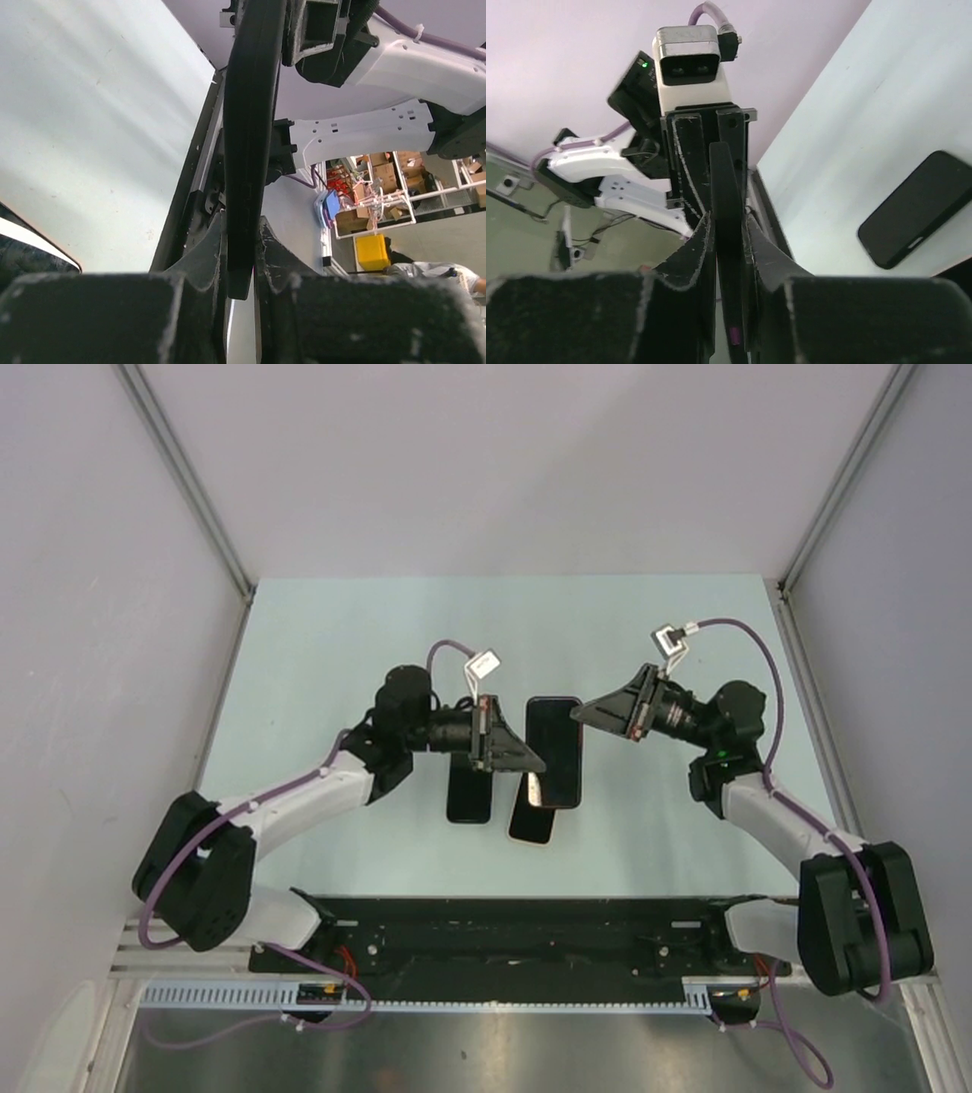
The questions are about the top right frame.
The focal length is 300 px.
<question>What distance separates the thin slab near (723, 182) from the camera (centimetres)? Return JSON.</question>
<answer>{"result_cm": 13.8}</answer>
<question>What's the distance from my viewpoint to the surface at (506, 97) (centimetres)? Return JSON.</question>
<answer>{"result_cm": 73.4}</answer>
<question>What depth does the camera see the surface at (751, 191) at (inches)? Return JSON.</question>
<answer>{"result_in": 31.4}</answer>
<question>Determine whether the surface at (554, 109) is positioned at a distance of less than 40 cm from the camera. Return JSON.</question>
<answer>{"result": false}</answer>
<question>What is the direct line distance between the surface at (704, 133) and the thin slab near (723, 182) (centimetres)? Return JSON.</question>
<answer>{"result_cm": 11.0}</answer>
